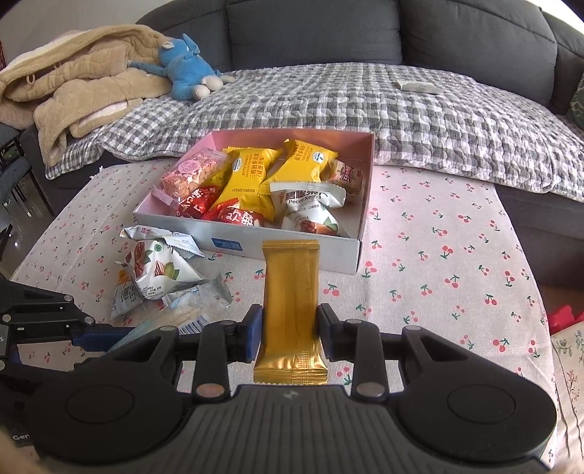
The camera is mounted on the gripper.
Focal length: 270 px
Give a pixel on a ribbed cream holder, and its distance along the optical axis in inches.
Not in this picture.
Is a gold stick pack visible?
Yep.
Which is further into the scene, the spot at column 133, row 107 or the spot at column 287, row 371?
spot at column 133, row 107
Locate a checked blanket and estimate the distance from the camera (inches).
column 365, row 109, 14.0 inches
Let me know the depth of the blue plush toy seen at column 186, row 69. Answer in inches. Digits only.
24.6
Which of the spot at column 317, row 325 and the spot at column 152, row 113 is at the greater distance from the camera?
spot at column 152, row 113
